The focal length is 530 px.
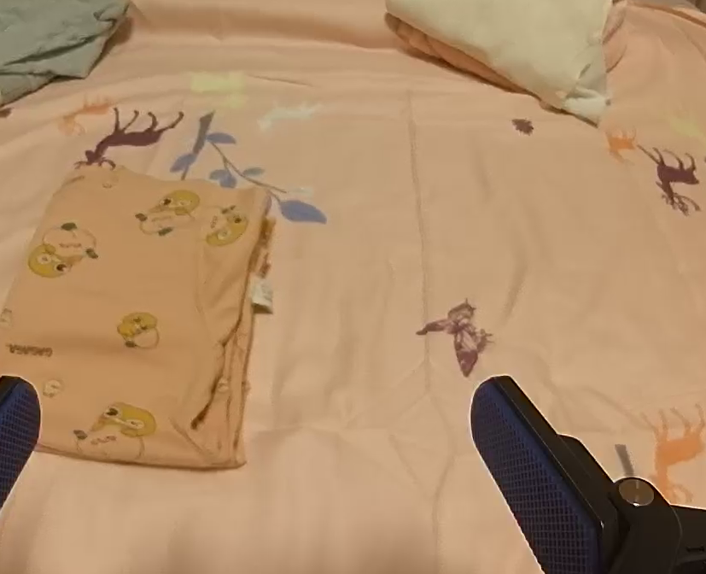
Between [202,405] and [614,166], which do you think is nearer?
[202,405]

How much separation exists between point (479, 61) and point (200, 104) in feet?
1.083

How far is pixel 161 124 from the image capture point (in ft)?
1.649

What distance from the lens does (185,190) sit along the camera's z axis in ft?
1.244

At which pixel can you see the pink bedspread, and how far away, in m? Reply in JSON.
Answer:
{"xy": [433, 243], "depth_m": 0.411}

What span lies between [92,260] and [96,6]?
0.469 m

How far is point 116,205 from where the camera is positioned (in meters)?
0.364

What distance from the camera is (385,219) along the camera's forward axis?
42.5 centimetres

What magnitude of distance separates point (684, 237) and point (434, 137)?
27.5 centimetres

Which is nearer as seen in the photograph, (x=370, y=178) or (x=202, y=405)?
(x=202, y=405)

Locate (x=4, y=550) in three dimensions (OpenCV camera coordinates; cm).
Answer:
(-18.2, 15.4, 21.9)

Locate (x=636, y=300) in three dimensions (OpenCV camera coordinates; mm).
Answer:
(232, 16, 386)

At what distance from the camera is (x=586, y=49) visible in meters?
0.526

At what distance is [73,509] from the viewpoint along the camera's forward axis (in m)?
0.245

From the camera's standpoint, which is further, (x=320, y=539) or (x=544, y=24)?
(x=544, y=24)

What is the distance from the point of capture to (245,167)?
0.460 metres

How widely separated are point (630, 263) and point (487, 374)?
0.184 meters

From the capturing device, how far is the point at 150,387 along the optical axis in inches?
11.45
